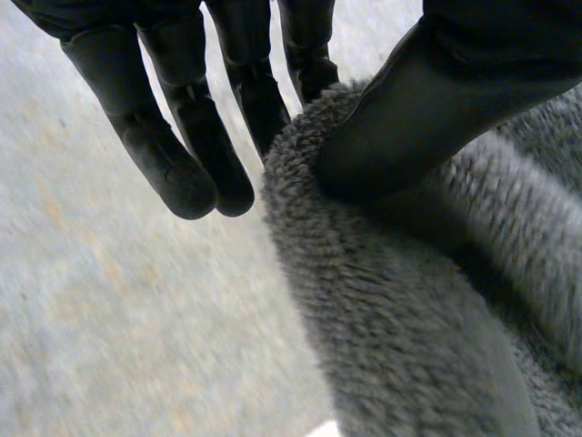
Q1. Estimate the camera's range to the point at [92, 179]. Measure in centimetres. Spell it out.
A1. sixty-seven centimetres

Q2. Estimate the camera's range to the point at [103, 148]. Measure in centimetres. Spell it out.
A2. sixty-eight centimetres

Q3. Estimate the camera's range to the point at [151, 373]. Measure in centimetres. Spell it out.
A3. sixty-three centimetres

